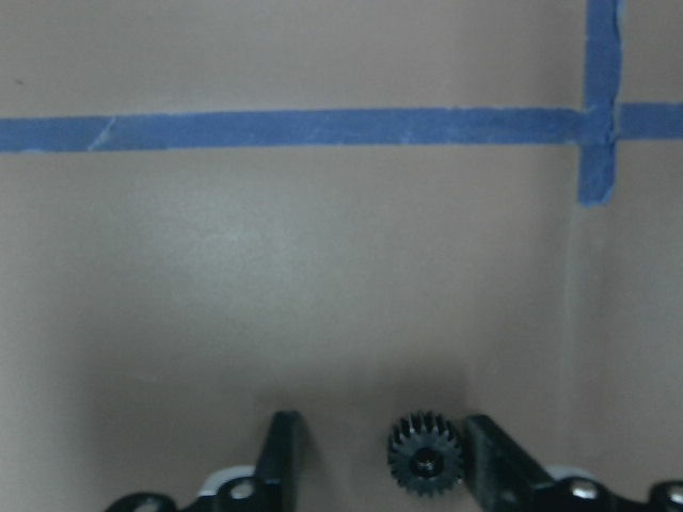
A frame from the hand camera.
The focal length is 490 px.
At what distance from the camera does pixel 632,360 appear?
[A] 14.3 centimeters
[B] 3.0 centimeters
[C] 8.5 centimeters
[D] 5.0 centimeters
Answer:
A
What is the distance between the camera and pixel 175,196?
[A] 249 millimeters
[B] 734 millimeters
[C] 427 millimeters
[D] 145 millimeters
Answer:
D
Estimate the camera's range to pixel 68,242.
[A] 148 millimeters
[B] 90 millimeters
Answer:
A
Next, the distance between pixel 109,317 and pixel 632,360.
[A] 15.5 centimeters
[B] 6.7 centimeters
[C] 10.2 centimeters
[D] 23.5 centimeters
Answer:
A
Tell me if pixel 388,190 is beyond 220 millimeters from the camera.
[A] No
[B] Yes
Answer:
A
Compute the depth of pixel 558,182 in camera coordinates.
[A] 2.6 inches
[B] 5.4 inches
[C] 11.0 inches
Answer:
B
